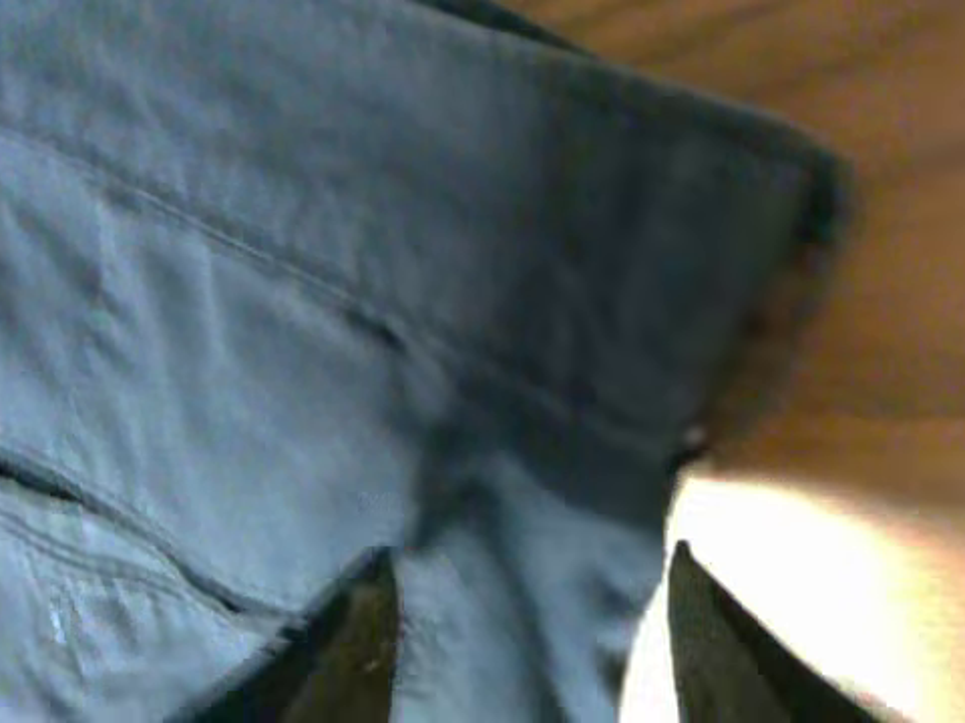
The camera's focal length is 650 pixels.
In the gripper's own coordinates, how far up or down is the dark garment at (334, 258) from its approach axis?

40 millimetres up.

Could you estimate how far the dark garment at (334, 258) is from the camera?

About 114 millimetres.

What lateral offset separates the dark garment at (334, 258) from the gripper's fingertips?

34 millimetres left.

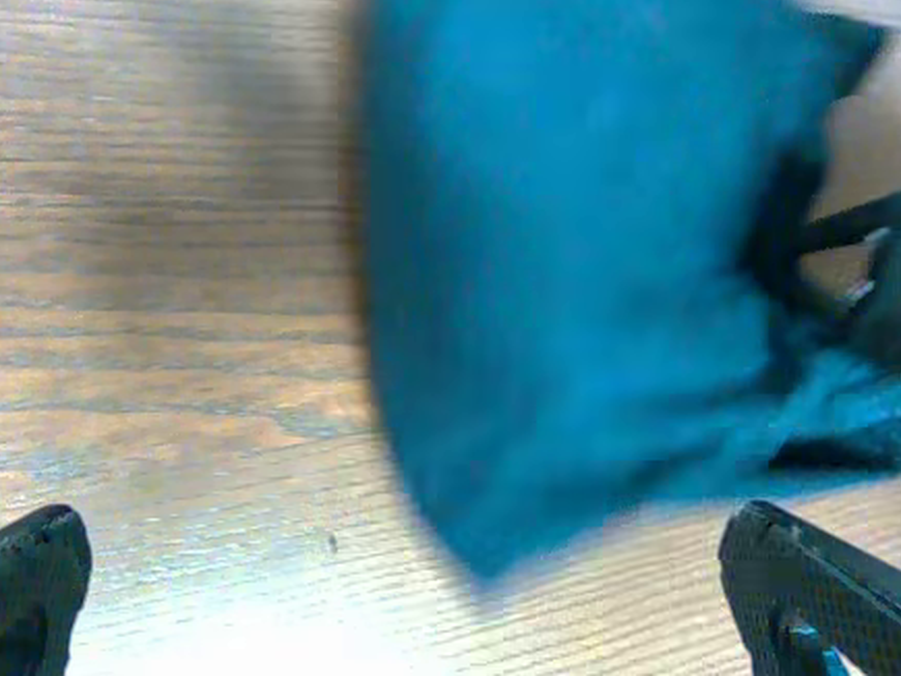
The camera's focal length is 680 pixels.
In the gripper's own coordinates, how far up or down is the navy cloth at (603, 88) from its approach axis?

24 millimetres up.

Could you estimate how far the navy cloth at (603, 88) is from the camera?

About 312 millimetres.

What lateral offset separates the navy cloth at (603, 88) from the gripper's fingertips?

90 millimetres right.

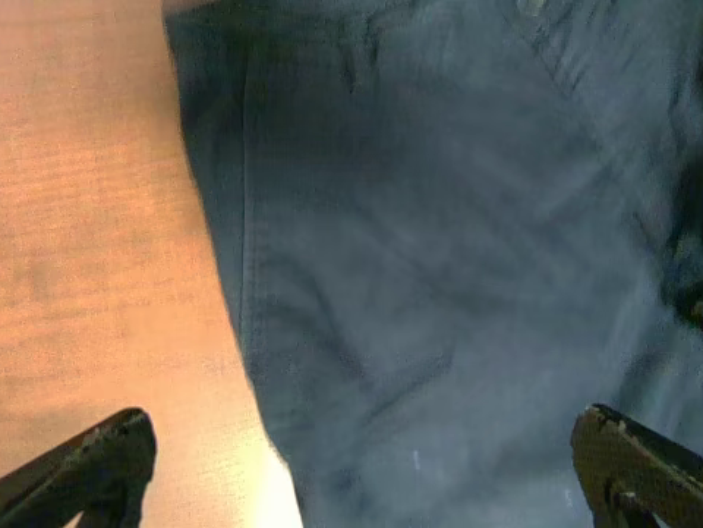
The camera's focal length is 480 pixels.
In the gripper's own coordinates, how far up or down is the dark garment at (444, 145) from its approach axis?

12 millimetres up.

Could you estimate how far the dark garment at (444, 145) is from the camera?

About 277 millimetres.

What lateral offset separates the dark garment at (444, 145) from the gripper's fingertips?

46 millimetres right.

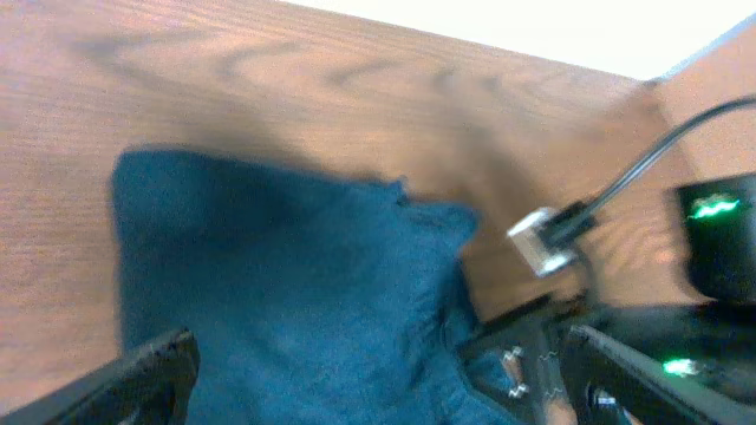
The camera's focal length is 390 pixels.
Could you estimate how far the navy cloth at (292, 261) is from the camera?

About 295 millimetres.

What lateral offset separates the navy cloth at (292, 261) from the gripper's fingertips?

68 millimetres left.

